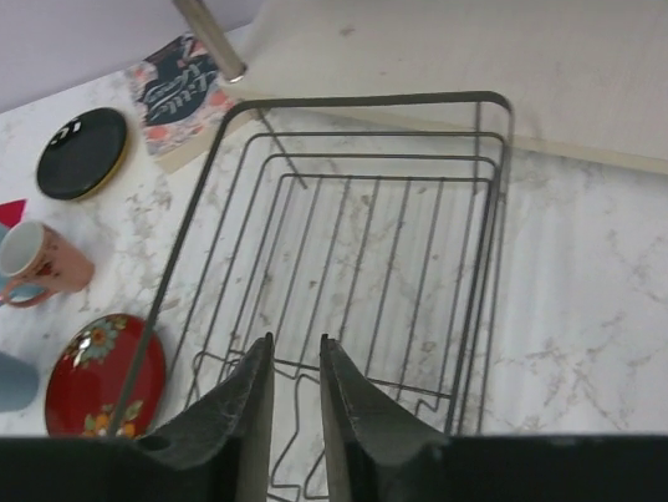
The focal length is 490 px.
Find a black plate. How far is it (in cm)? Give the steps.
Pixel: (83, 153)
Edges: (44, 195), (123, 115)
Span in the image = sqrt((123 - 44)^2 + (195 - 115)^2) = 112 px
Physical span: about 15.1 cm
Depth = focal length * physical span / span in the image = 490 * 15.1 / 112 = 66.1 cm
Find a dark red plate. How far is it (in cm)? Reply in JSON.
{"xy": [106, 374], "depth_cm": 52.5}
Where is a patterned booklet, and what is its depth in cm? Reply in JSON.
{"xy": [180, 94], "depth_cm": 62.3}
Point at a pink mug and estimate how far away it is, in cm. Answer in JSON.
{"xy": [37, 258], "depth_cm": 51.8}
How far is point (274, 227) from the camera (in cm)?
52.0
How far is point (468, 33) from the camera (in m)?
0.437
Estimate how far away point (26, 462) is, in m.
0.033
